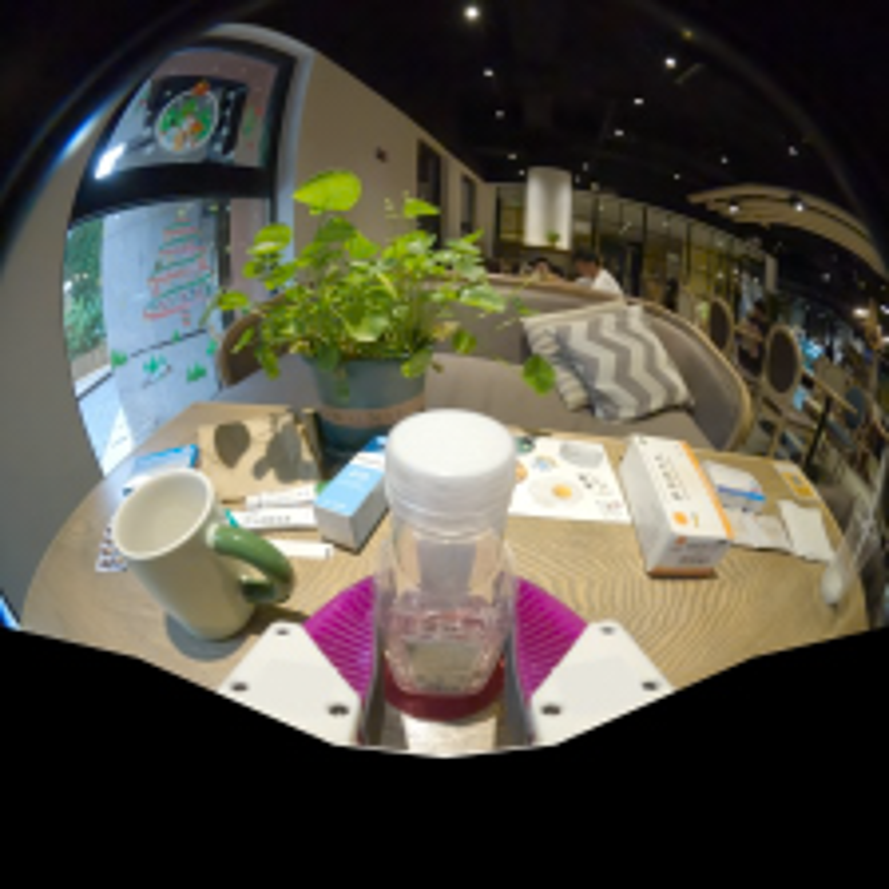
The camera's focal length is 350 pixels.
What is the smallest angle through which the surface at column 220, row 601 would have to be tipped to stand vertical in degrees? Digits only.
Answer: 2
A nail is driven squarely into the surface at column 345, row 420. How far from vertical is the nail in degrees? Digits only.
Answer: 90
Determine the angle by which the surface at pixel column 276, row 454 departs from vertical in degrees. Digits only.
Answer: 65
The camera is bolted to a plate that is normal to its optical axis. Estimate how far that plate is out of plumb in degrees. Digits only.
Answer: 32
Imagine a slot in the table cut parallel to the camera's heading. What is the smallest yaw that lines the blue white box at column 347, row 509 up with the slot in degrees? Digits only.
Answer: 20
